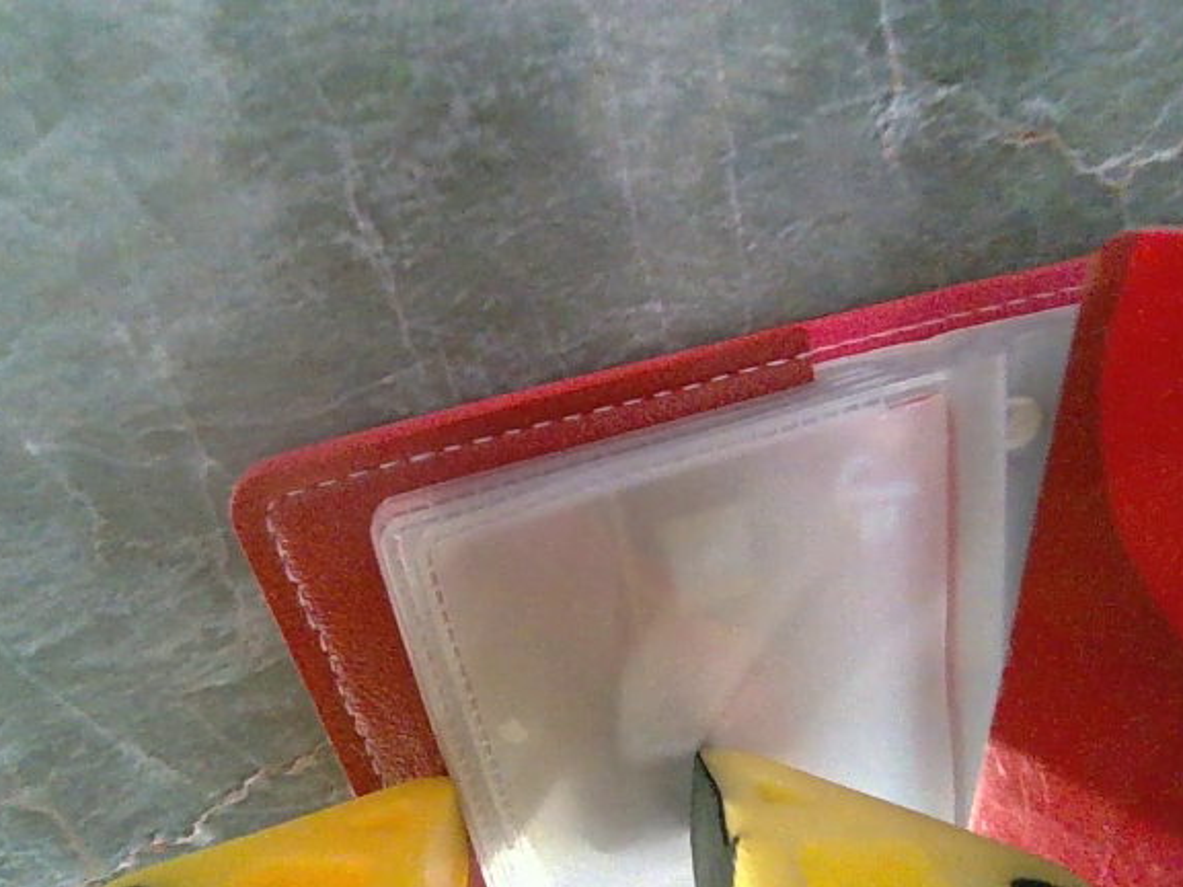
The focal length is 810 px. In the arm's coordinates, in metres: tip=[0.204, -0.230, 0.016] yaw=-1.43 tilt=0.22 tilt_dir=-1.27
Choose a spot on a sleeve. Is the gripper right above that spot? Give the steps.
Sleeve: pixel (742, 614)
Spot straight below the gripper: (577, 793)
Gap right in the picture ≈ 0.018 m
Gap up in the picture ≈ 0.023 m
Picture right, in the arm's axes = (cos(yaw), sin(yaw)) = (cos(-1.43), sin(-1.43)) = (0.140, -0.990)
Picture up, in the arm's axes = (-sin(yaw), cos(yaw)) = (0.990, 0.140)
Move = gap right × picture right + gap up × picture up = 0.018 × (0.140, -0.990) + 0.023 × (0.990, 0.140) = (0.025, -0.015) m
Goal = tip + move = (0.204, -0.230) + (0.025, -0.015) = (0.229, -0.245) m
Distance to move = √(0.025² + (-0.015)²) = 0.029 m
Lined up (within 0.02 m)? 0.029 ≥ 0.02, so no
